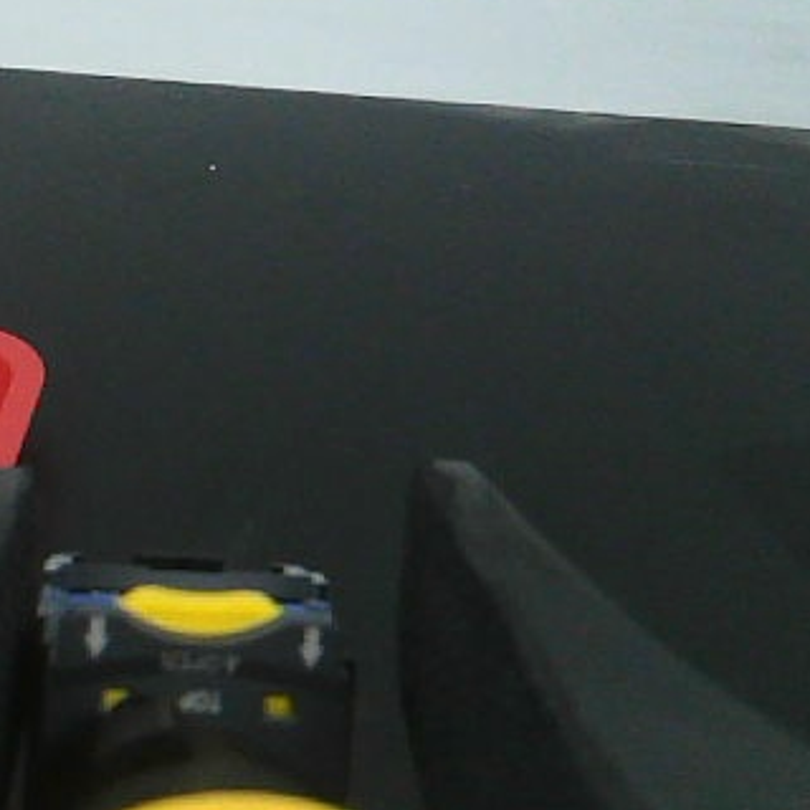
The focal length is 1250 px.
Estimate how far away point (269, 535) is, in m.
0.52
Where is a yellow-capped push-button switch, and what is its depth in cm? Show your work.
Location: (191, 613)
Opposite edges: (124, 608), (276, 616)
Apparent size = √((276 - 124)² + (616 - 608)²) = 152 px
True size ≈ 1.3 cm
Depth = focal length × true size / apparent size = 1250 × 1.3 / 152 = 10.7 cm
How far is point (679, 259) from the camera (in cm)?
71.9
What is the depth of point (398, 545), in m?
0.51
